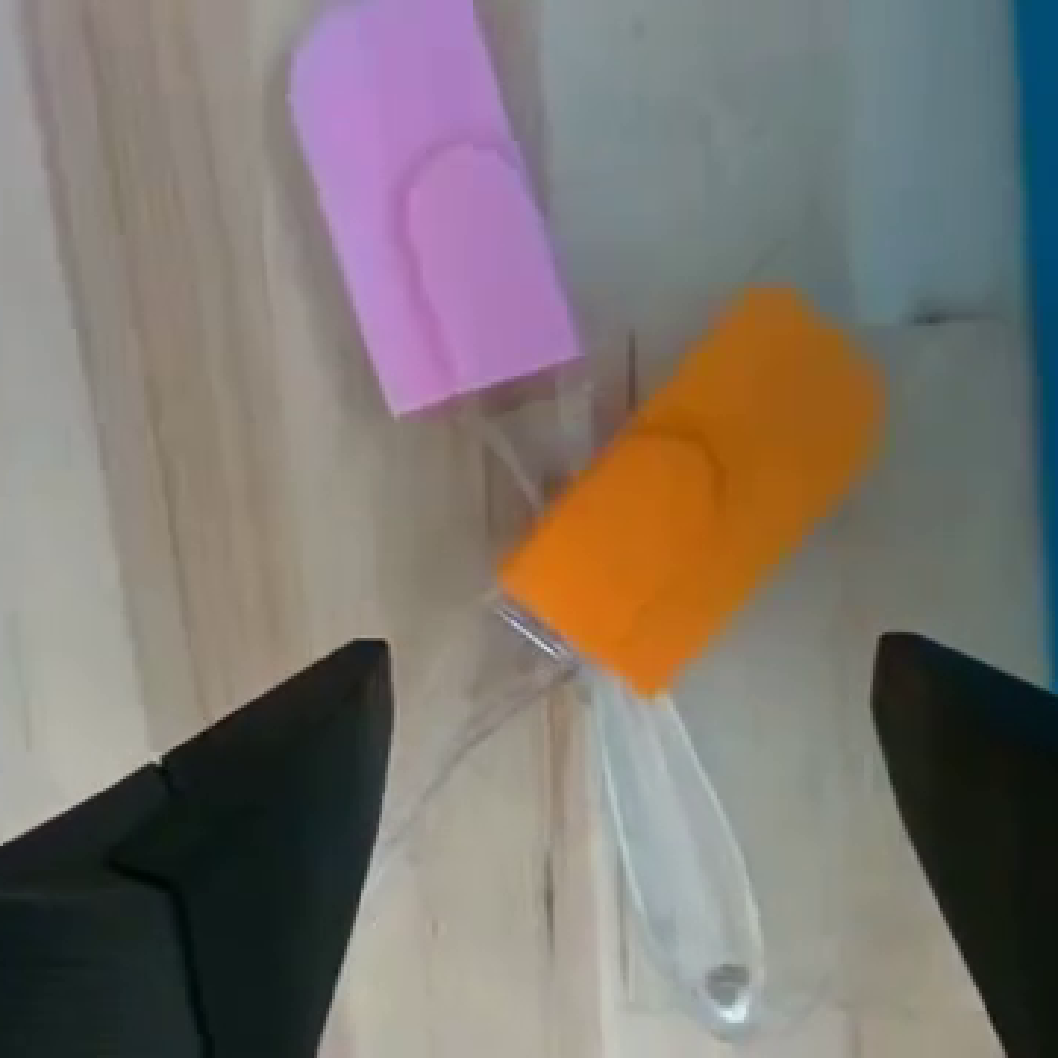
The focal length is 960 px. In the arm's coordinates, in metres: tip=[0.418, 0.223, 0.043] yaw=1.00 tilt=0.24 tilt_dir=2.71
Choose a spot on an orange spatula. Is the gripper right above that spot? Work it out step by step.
Orange spatula: at (692, 530)
Spot straight below the gripper: (645, 622)
Offset right in the image ≈ 0.007 m
Offset up in the image ≈ 0.014 m
Image right, in the arm's axes = (cos(yaw), sin(yaw)) = (cos(1.00), sin(1.00)) = (0.540, 0.841)
Image up, in the arm's axes = (-sin(yaw), cos(yaw)) = (-0.841, 0.540)
Move = offset right × image right + offset up × image up = 0.007 × (0.540, 0.841) + 0.014 × (-0.841, 0.540) = (-0.008, 0.013) m
New position = tip + move = (0.418, 0.223) + (-0.008, 0.013) = (0.410, 0.236) m
Distance to move = √((-0.008)² + 0.013²) = 0.015 m
Lined up (within 0.02 m)? 0.015 < 0.02, so yes
